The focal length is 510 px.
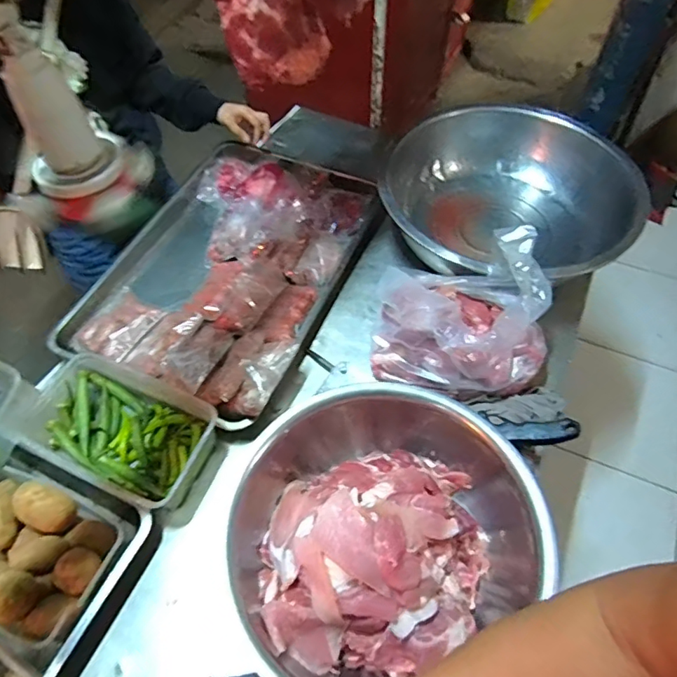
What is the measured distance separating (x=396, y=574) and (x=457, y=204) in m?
0.73

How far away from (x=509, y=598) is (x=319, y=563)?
0.875 feet

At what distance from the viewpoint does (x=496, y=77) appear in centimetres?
232.2

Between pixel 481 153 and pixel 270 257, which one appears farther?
pixel 481 153

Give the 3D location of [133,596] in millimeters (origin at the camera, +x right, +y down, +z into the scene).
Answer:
(-263, 331, 656)

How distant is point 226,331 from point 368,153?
1.672 feet

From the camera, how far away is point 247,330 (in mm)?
832

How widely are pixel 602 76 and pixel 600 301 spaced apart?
2.207 ft

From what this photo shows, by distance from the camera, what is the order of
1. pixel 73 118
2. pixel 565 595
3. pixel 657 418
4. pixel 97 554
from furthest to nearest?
pixel 657 418 → pixel 97 554 → pixel 73 118 → pixel 565 595

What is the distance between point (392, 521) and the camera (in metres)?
0.59

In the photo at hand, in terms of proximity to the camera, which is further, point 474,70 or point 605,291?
point 474,70

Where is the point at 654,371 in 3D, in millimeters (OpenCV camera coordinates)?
(936, 96, 1533)

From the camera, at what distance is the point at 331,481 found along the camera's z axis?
65.8 centimetres

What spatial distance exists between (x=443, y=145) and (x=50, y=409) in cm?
84.6

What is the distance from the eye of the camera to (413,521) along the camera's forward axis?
60.0 centimetres

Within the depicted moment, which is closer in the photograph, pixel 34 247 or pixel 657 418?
pixel 34 247

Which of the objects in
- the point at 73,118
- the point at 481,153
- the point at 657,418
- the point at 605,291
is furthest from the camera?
the point at 605,291

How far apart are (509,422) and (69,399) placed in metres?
0.64

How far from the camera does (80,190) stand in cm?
48.2

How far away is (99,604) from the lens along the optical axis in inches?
24.63

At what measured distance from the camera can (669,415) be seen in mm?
1510

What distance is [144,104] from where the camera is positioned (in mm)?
1040

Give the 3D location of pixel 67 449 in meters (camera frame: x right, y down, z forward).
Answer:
(-0.392, 0.160, 0.737)
